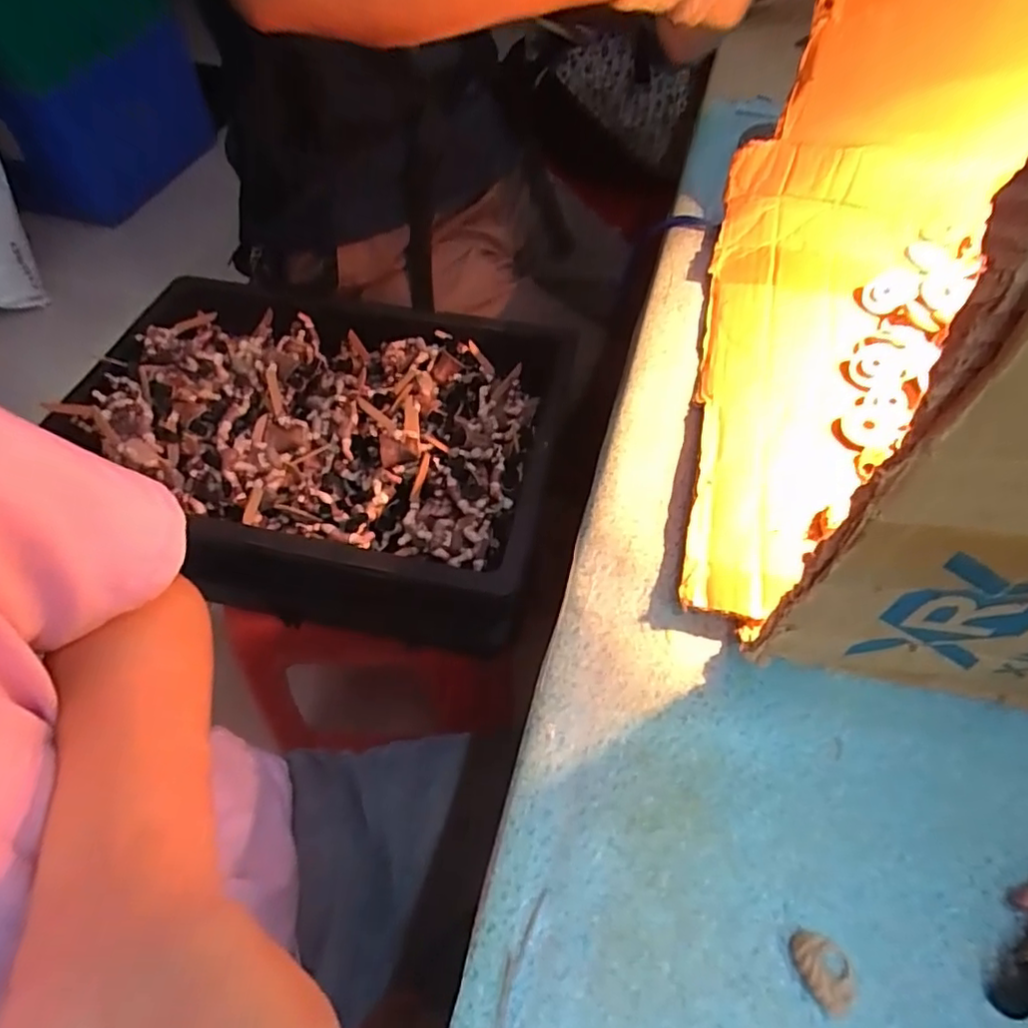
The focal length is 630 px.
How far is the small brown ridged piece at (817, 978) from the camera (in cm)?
22.1
